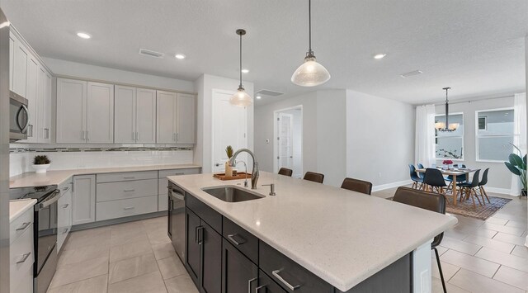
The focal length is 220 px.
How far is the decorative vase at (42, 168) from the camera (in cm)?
316.2
